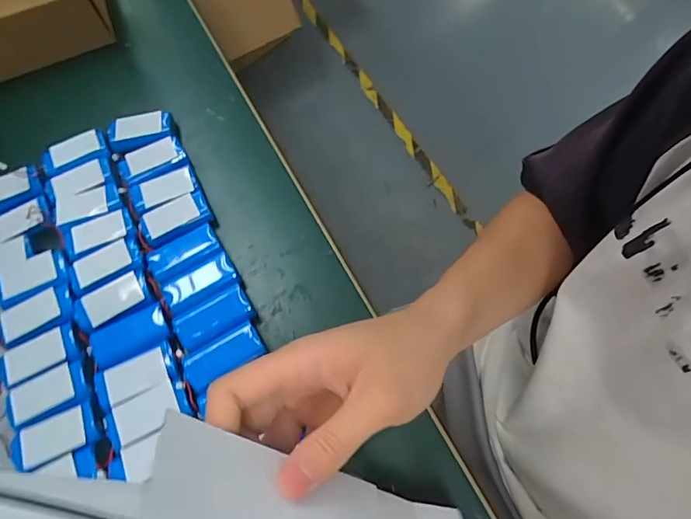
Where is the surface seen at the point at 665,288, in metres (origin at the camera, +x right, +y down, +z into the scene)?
(0.186, 0.017, 0.255)

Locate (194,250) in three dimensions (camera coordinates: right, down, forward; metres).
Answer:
(-0.142, -0.008, 0.411)

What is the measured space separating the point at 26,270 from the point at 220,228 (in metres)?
0.180

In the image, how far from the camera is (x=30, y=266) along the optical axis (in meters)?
0.412

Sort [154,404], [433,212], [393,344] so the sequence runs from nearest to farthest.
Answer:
1. [393,344]
2. [154,404]
3. [433,212]

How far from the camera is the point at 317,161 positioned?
126.0 cm

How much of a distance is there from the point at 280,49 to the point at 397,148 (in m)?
0.435

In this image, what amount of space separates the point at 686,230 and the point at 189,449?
27.5cm

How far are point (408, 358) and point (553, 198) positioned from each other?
0.217 metres

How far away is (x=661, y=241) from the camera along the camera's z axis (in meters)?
0.253

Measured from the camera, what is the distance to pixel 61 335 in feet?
1.265

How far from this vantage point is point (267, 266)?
420 millimetres

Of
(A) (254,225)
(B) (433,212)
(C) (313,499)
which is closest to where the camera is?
(C) (313,499)

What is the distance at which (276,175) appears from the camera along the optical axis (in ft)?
1.464

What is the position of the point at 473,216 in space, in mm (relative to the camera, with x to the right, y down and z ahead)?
(355, -119, 1208)

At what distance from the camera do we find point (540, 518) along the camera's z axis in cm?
42.2

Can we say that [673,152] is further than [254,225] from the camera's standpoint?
No

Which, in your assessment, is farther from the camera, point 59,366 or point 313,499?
point 59,366

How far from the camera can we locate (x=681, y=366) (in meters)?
0.246

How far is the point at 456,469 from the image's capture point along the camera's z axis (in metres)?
0.351

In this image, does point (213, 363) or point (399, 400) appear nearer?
point (399, 400)

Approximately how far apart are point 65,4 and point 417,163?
98.4 cm

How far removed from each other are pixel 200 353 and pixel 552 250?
0.298 meters
